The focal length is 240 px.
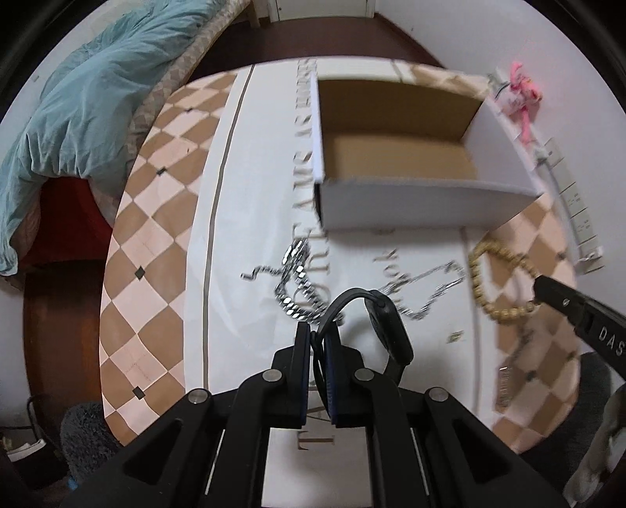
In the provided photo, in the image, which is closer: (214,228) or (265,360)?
(265,360)

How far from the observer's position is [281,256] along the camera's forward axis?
0.19 meters

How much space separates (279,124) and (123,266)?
22.8cm

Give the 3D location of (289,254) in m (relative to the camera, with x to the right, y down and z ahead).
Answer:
(-0.020, -0.009, 0.188)

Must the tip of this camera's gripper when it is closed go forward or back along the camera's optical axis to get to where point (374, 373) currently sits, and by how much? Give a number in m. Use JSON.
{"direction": "back", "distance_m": 0.052}

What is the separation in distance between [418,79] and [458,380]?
1.264 feet

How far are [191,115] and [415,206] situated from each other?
305 mm

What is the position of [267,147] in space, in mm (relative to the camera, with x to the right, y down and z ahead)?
(-48, -121, 220)

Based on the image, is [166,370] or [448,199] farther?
[166,370]

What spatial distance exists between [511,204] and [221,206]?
251 mm

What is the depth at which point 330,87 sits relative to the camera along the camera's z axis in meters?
0.17

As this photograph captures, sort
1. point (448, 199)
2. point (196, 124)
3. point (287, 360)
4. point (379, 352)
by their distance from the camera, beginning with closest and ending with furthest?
1. point (287, 360)
2. point (448, 199)
3. point (379, 352)
4. point (196, 124)

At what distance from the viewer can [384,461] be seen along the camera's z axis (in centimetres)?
4.2

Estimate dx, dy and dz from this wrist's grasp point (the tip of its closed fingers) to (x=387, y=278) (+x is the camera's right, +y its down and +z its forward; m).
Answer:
(0.057, -0.025, 0.049)

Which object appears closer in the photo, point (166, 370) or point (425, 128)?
point (166, 370)

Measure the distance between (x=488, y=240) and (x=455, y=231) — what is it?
3.9 centimetres

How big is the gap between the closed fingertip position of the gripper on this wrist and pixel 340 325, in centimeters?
4.6

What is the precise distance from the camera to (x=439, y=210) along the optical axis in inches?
6.15

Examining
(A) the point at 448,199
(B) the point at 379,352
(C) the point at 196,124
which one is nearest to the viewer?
(A) the point at 448,199

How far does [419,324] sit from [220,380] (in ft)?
0.53

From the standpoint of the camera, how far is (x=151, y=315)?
0.18 meters

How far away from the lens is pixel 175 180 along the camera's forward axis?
0.22 metres

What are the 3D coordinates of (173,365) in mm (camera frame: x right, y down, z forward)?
(-121, 86, 167)

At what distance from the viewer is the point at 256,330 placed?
173mm

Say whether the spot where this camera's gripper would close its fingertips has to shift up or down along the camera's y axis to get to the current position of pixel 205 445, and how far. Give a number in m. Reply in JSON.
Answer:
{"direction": "down", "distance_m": 0.019}

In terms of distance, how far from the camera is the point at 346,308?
0.17 m

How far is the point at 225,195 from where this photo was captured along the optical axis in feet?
0.68
